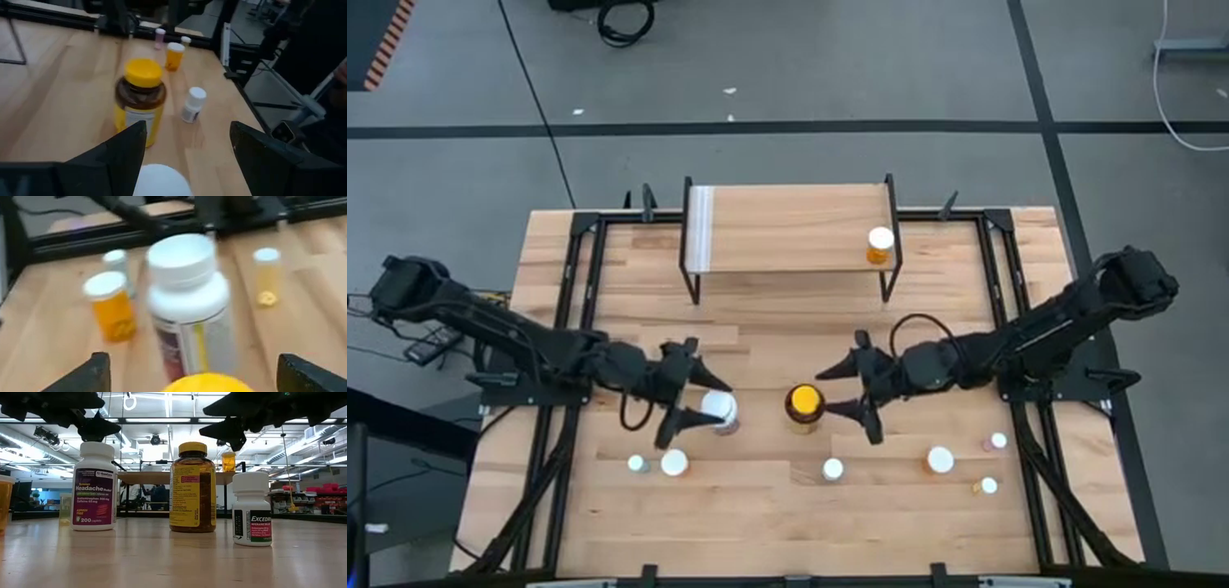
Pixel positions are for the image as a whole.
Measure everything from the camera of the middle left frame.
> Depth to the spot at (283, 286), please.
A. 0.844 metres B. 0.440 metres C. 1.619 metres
B. 0.440 metres
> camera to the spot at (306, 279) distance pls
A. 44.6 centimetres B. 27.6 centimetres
A. 44.6 centimetres
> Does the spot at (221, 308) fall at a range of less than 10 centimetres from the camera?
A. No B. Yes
A. No
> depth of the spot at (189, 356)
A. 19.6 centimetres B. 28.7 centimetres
B. 28.7 centimetres
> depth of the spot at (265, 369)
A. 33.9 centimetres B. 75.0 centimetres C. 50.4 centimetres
A. 33.9 centimetres
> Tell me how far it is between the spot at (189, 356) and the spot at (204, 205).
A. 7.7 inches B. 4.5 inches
B. 4.5 inches
